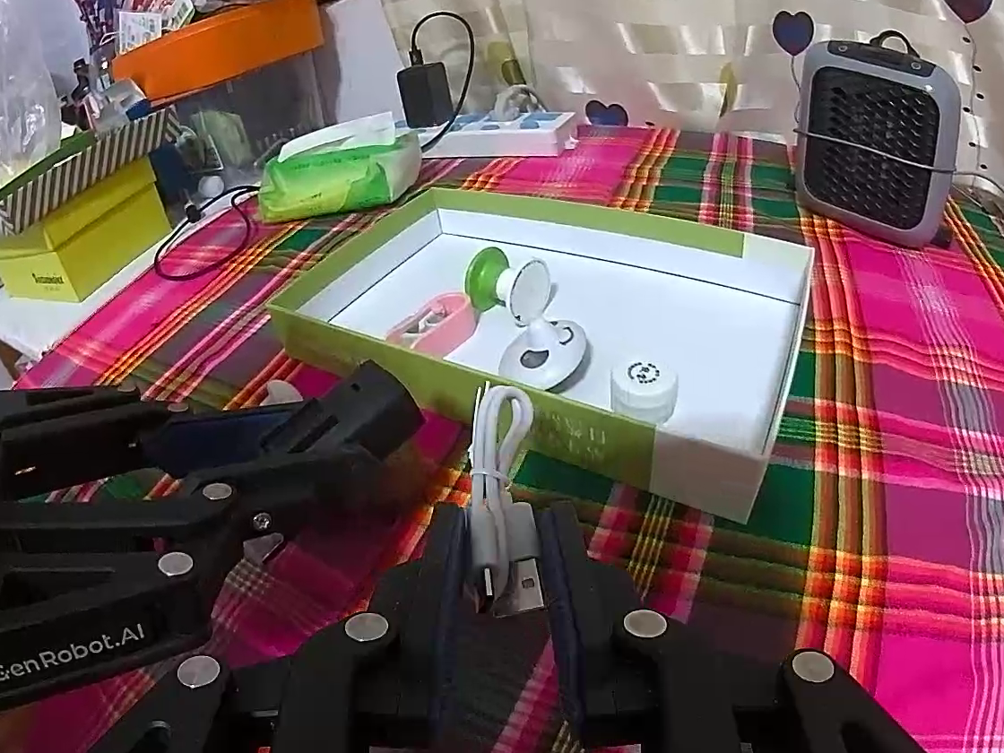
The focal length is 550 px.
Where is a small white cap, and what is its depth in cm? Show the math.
Pixel: (642, 388)
Edge pixels: (611, 381), (676, 398)
Size in pixels = √((676 − 611)² + (398 − 381)²) = 67 px
True size ≈ 2.6 cm
Distance from the camera = focal length × true size ÷ size in pixels = 550 × 2.6 ÷ 67 = 21.3 cm
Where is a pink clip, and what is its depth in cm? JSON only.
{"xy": [443, 324], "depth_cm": 25.8}
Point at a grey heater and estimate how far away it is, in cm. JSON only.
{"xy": [881, 113], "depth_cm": 25.8}
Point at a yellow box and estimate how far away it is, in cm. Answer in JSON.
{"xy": [79, 246], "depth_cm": 41.0}
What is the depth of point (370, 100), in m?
0.649
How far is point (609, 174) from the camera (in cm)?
42.6
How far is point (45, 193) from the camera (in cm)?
35.2
